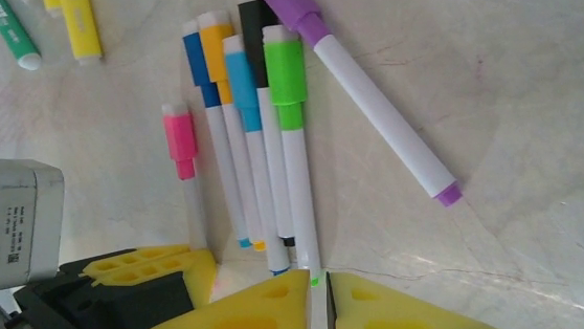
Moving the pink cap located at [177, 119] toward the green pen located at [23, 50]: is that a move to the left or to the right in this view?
Left
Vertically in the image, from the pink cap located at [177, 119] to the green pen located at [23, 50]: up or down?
Up
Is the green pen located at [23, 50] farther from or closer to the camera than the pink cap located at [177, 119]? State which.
Farther
